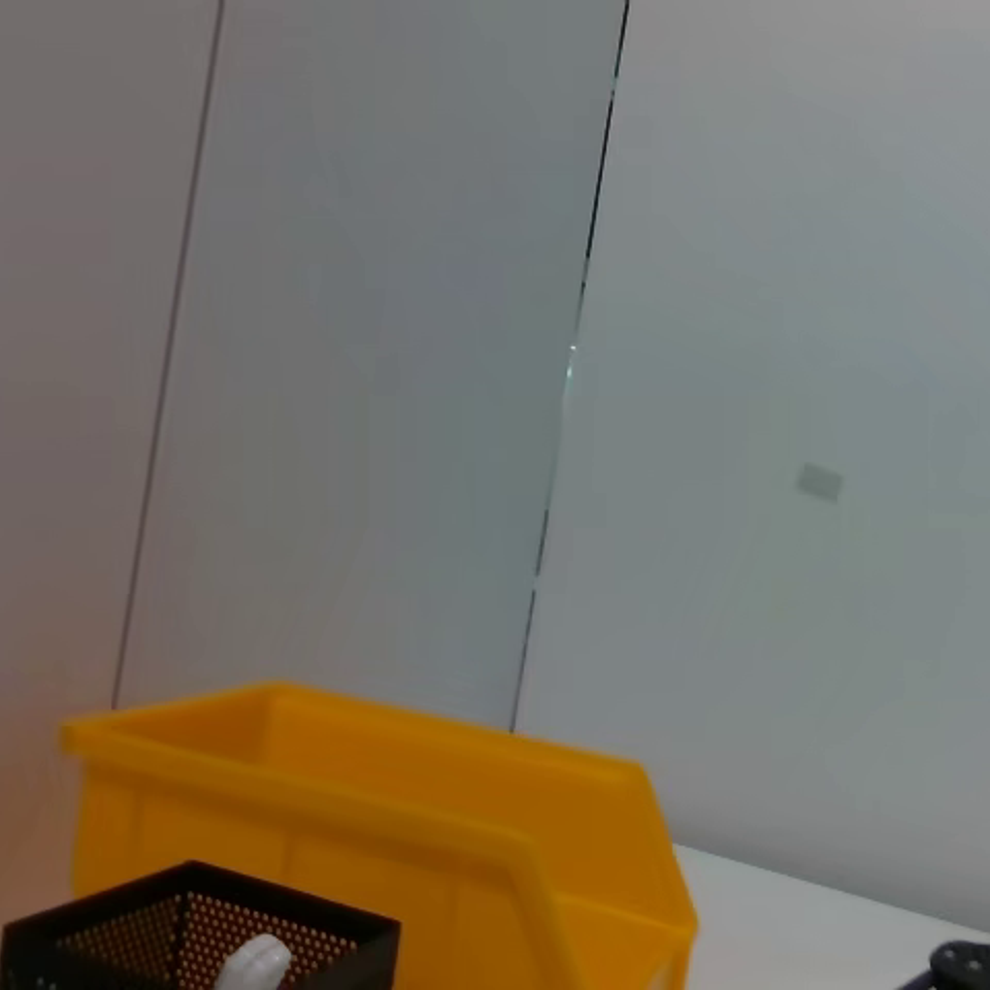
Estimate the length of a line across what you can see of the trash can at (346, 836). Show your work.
Real span ~ 24.5 cm
Edges: (81, 776), (693, 915)
Apparent span = sqrt((693 - 81)**2 + (915 - 776)**2) = 628 px
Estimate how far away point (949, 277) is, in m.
0.847
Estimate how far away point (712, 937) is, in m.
0.685
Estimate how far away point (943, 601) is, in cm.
83.9
